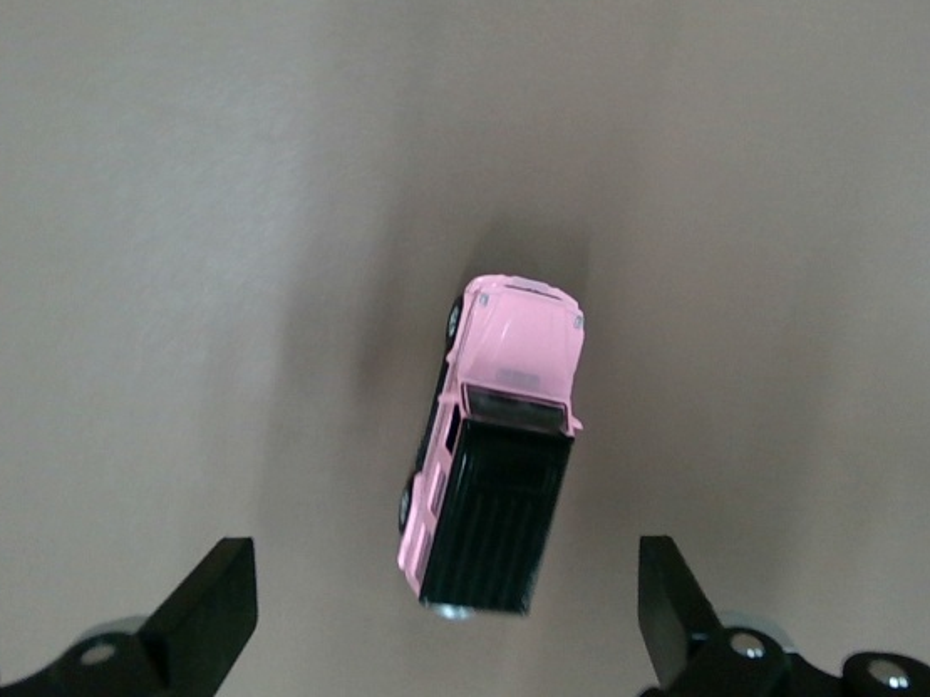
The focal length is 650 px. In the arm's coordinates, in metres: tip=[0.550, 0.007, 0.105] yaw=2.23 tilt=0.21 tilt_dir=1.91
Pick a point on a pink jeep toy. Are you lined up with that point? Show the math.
Pink jeep toy: pixel (481, 488)
Going straight down, the gripper lands at: (411, 410)
Offset right in the picture ≈ 0.020 m
Offset up in the picture ≈ -0.014 m
Picture right, in the arm's axes = (cos(yaw), sin(yaw)) = (cos(2.23), sin(2.23)) = (-0.612, 0.790)
Picture up, in the arm's axes = (-sin(yaw), cos(yaw)) = (-0.790, -0.612)
Move = offset right × picture right + offset up × picture up = 0.020 × (-0.612, 0.790) + (-0.014) × (-0.790, -0.612) = (-0.001, 0.024) m
Goal = tip + move = (0.550, 0.007) + (-0.001, 0.024) = (0.549, 0.031) m
Distance to move = √((-0.001)² + 0.024²) = 0.024 m
Lined up (within 0.02 m)? 0.024 ≥ 0.02, so no
